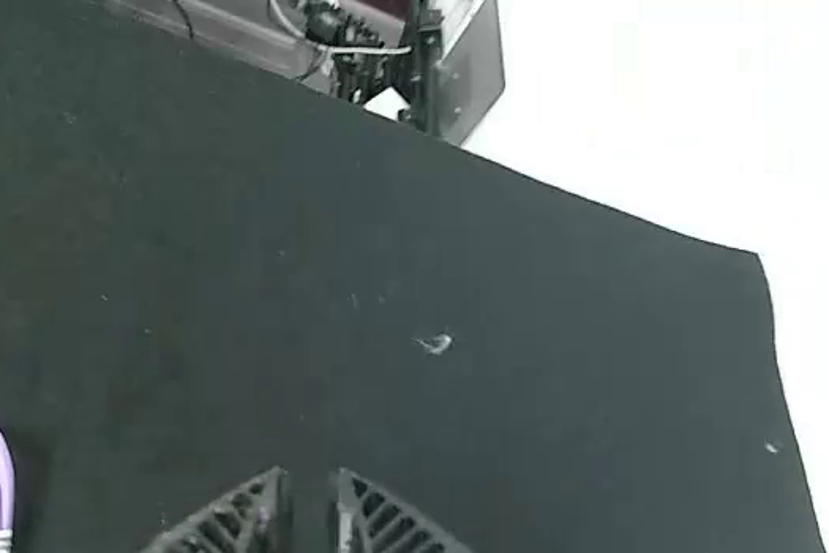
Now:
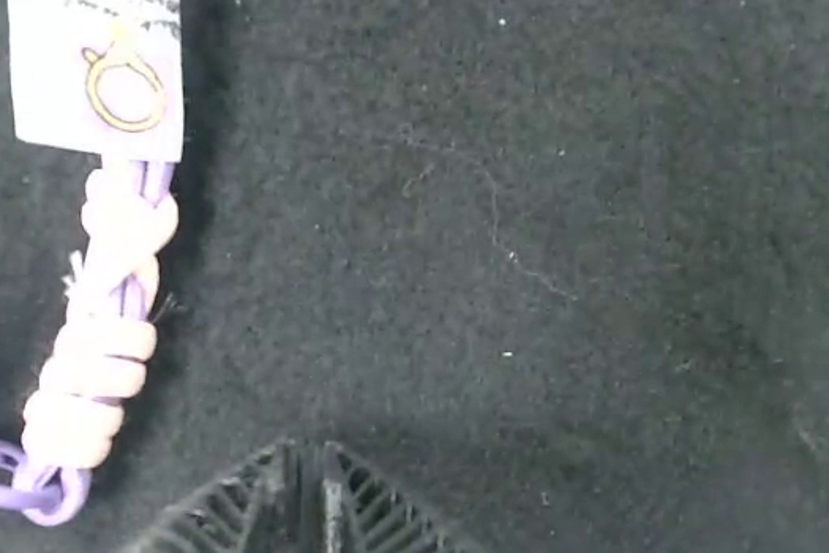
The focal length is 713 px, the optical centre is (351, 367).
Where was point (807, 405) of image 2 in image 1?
out of view
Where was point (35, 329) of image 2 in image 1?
out of view
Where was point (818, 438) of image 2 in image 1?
out of view
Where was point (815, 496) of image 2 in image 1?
out of view
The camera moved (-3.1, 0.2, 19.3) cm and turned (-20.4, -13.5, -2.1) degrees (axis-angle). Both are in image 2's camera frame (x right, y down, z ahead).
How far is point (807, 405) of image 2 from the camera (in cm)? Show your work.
Match in image 1: out of view, so can't triangulate
Depth by eye ≈ 15.3 cm
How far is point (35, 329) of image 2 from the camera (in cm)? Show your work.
Match in image 1: out of view, so can't triangulate
Depth by eye ≈ 13.4 cm
